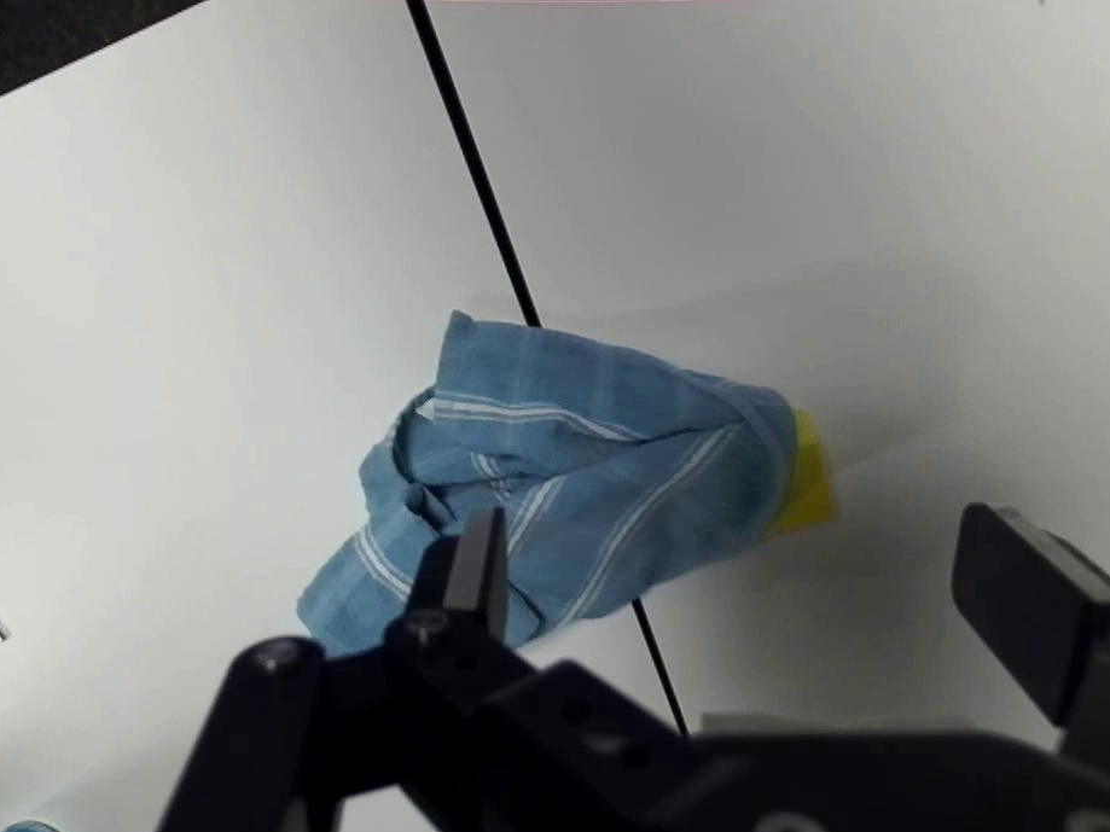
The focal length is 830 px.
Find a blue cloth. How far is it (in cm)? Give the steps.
Position in the image: (622, 448)
Edges: (360, 471), (710, 560)
Span in pixels = √((710 - 360)² + (560 - 471)²) = 361 px
Actual span ≈ 21.4 cm
Distance = focal length · actual span / span in pixels = 830 · 21.4 / 361 = 49.2 cm
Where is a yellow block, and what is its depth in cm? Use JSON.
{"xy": [811, 493], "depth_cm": 46.0}
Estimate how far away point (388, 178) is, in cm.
46.9
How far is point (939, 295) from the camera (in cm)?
45.9
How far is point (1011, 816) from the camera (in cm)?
7.5
